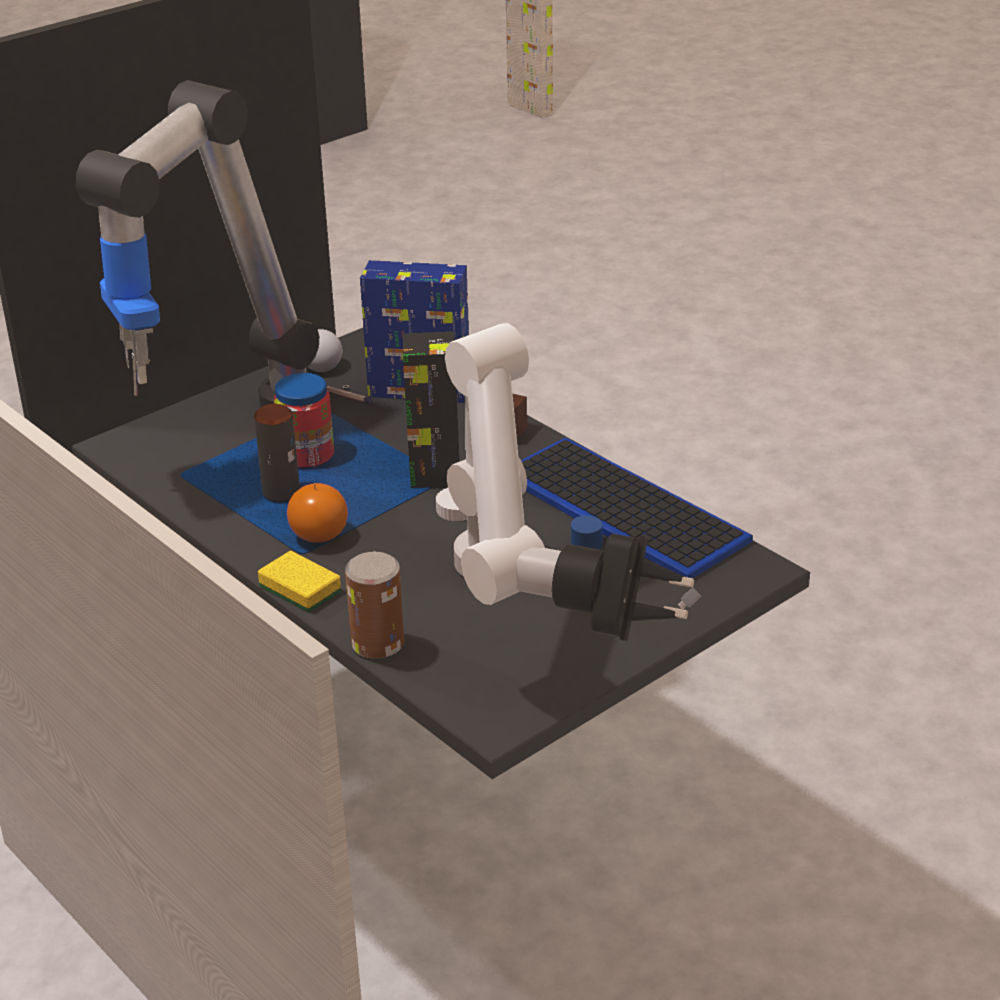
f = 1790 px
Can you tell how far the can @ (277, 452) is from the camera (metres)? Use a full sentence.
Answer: The range from the camera to the can @ (277, 452) is 2.47 metres.
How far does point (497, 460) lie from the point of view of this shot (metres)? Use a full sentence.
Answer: In camera coordinates, point (497, 460) has a depth of 2.12 metres.
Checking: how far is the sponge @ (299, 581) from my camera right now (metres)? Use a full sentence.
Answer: The sponge @ (299, 581) is at a depth of 2.32 metres.
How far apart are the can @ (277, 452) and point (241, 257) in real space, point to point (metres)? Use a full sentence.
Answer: The Euclidean distance from the can @ (277, 452) to point (241, 257) measures 0.30 metres.
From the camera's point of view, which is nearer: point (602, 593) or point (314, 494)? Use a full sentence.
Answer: Between point (602, 593) and point (314, 494), the lens is nearest to point (602, 593).
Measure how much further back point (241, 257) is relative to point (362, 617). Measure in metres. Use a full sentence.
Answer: The camera's distance to point (241, 257) is greater than its distance to point (362, 617) by 0.36 metres.
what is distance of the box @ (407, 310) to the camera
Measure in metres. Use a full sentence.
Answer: From where the picture was taken, the box @ (407, 310) is about 2.67 metres away.
